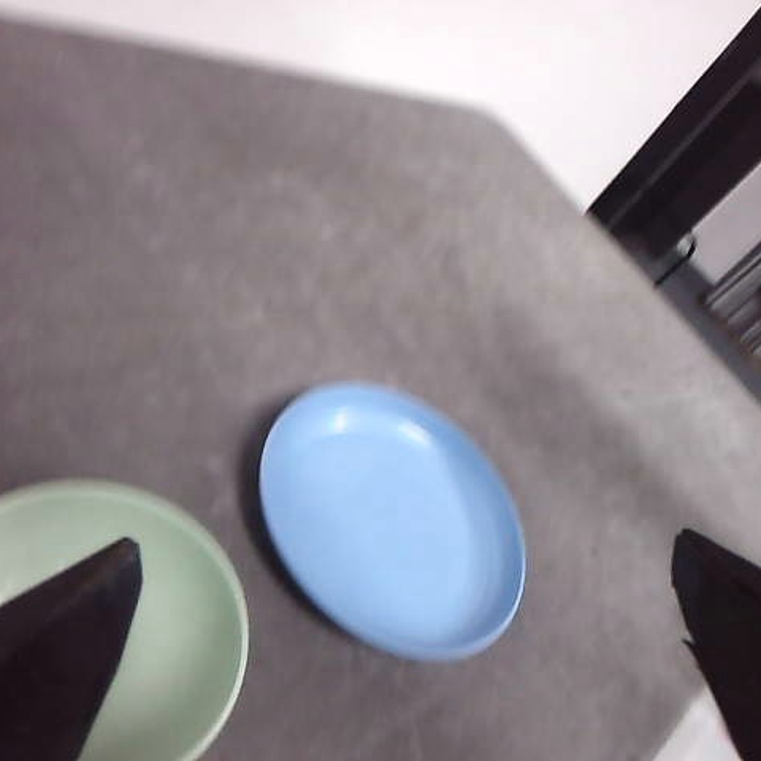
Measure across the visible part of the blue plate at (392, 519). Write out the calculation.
Real size ≈ 19.8 cm
Opposite edges: (284, 411), (502, 630)
Apparent size = √((502 − 284)² + (630 − 411)²) = 309 px
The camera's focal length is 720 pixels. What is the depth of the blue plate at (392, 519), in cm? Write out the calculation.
Depth = focal length × real size / apparent size = 720 × 19.8 / 309 = 46.1 cm
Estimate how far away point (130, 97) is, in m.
0.645
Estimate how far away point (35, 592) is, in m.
0.102
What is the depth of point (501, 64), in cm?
110.5
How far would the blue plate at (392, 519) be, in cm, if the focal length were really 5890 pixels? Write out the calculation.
Depth = focal length × real size / apparent size = 5890 × 19.8 / 309 = 377.4 cm
